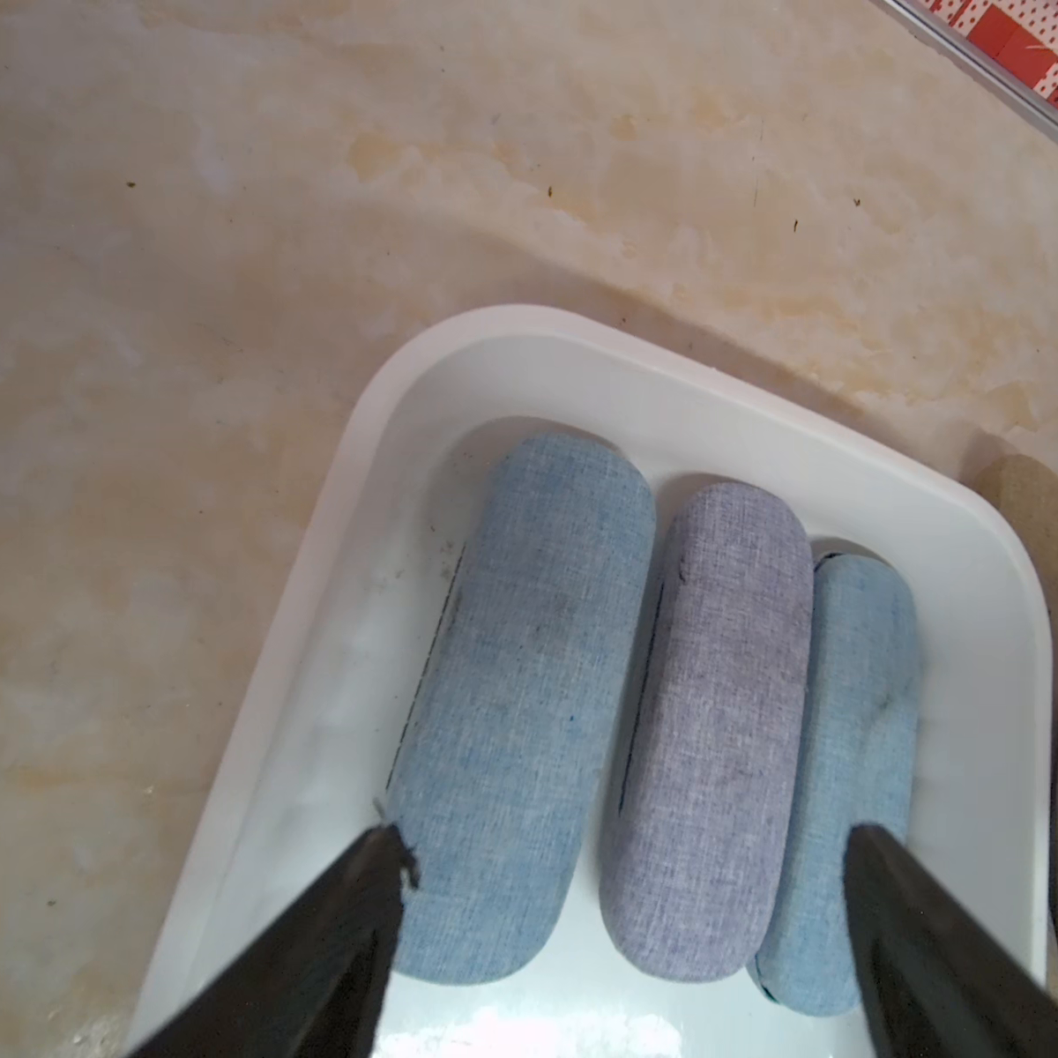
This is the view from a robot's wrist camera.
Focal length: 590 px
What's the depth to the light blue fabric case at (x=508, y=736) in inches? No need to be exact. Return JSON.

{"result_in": 7}

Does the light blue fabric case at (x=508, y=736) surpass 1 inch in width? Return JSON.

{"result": true}

